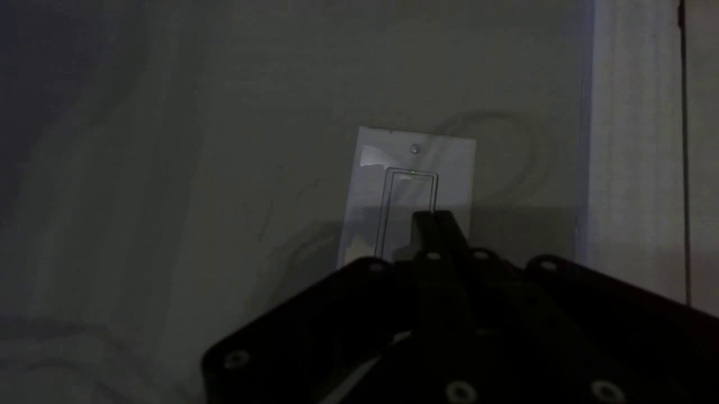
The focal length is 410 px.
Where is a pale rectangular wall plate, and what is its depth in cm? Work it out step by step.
Position in the image: (413, 169)
Edge pixels: (348, 196), (469, 210)
Size in pixels = √((469 − 348)² + (210 − 196)²) = 122 px
Physical size ≈ 7.9 cm
Distance from the camera = focal length × physical size ÷ size in pixels = 410 × 7.9 ÷ 122 = 26.5 cm
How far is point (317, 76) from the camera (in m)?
0.297
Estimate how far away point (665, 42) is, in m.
0.285
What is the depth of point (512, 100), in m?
0.282
